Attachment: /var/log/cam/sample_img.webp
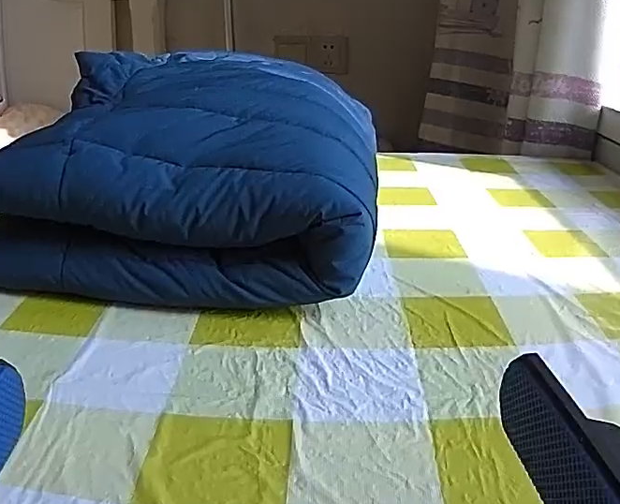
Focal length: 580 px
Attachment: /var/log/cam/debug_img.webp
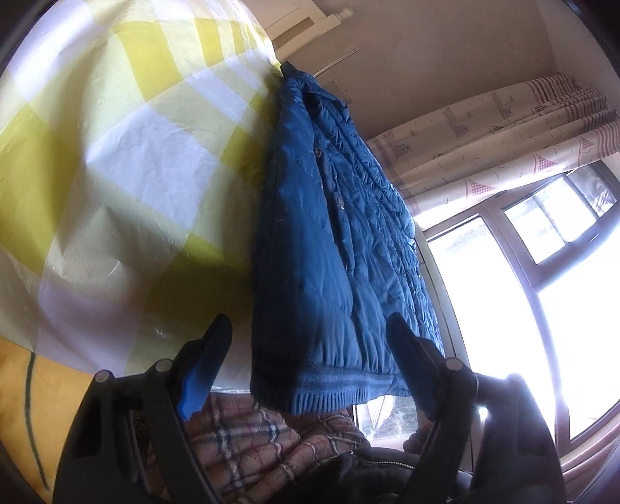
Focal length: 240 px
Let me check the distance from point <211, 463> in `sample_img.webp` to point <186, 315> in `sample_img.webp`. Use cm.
12.1 centimeters
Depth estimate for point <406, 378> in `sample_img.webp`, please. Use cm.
It's about 27.0 centimeters away.
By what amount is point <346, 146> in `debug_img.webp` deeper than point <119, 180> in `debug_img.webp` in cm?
Depth difference is 30.5 centimeters.
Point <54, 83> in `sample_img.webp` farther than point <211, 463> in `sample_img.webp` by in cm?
Close to 108.5 centimeters.
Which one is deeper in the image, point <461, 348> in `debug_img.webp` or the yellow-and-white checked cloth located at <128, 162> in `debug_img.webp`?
Looks like point <461, 348> in `debug_img.webp`.
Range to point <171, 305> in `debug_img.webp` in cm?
Looks like 8.8 centimeters.
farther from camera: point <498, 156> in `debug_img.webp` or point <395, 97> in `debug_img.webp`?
That would be point <395, 97> in `debug_img.webp`.
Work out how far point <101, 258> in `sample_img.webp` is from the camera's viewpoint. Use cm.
I'd say 31.9 centimeters.
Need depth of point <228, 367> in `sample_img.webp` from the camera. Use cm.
Roughly 27.8 centimeters from the viewpoint.
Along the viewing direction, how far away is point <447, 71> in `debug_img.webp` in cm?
I'd say 91.7 centimeters.
